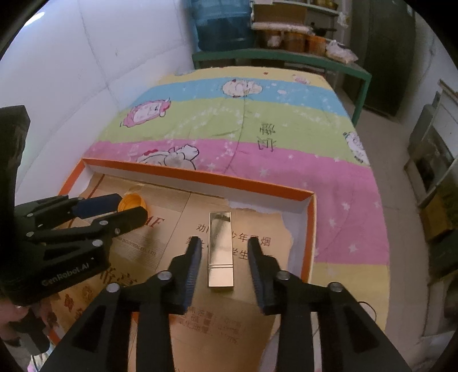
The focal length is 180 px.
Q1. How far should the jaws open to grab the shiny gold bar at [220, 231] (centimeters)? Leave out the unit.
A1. 1.7

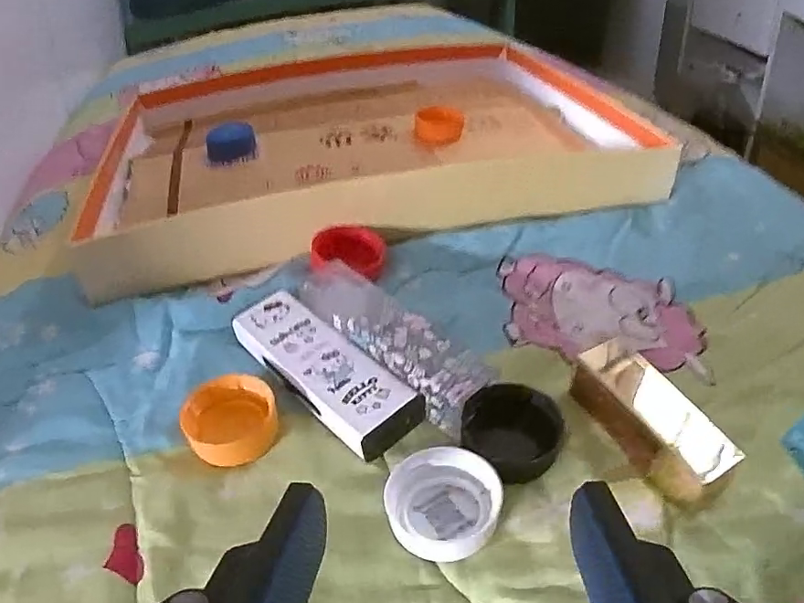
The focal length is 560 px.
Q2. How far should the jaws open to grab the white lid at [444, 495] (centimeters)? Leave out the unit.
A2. 3.0

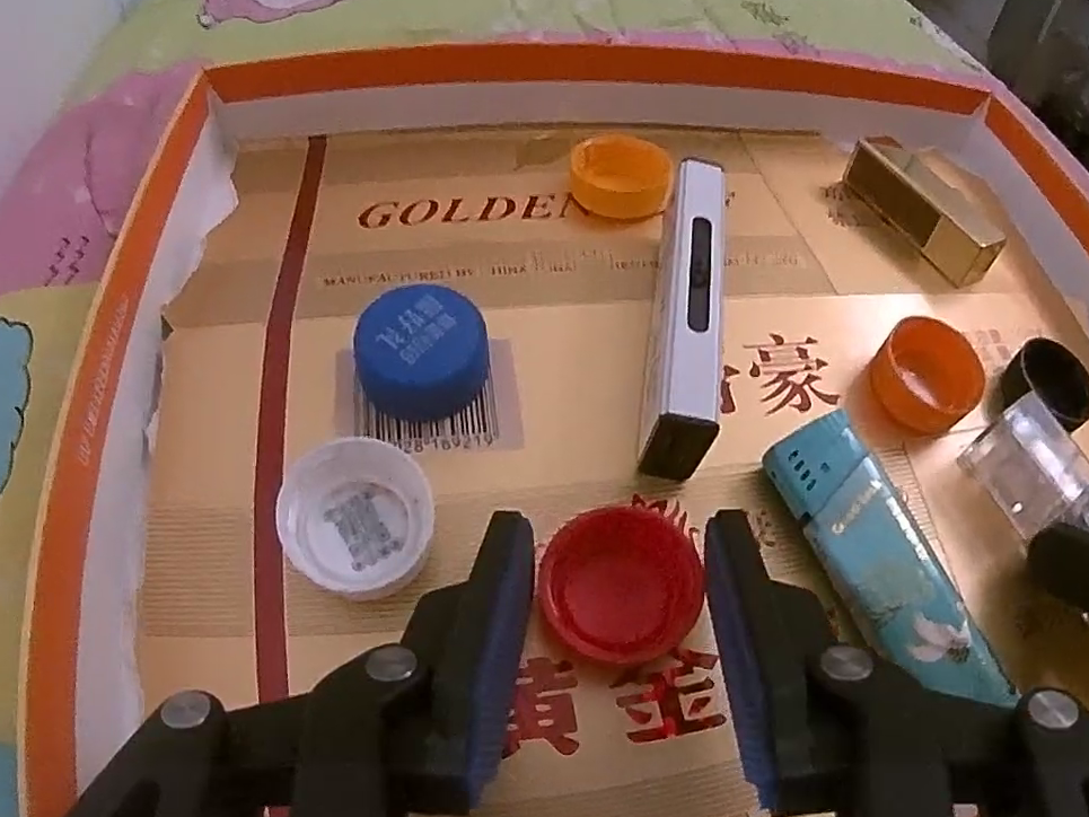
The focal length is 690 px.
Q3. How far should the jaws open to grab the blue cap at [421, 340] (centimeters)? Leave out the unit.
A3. 2.8

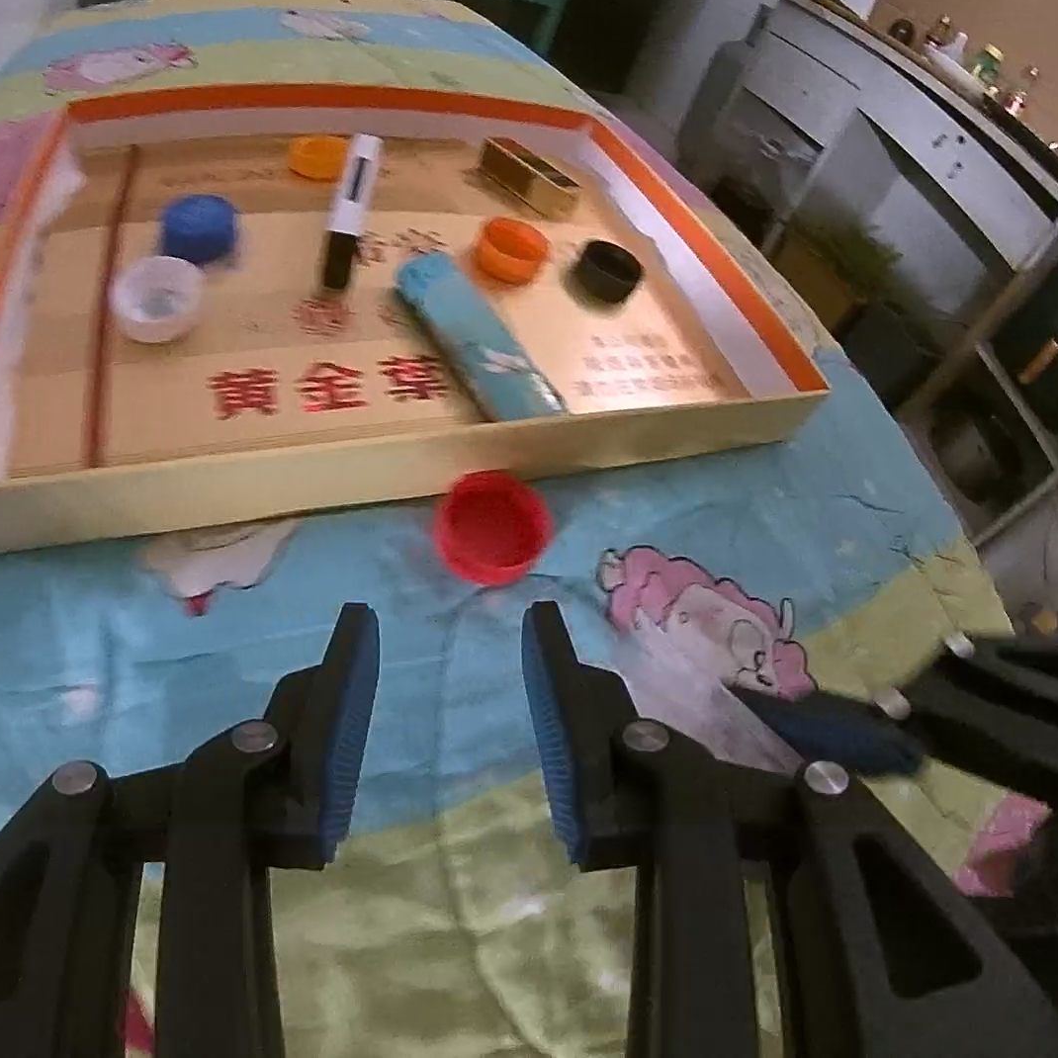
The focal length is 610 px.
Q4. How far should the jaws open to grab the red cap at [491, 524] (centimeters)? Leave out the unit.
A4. 3.0

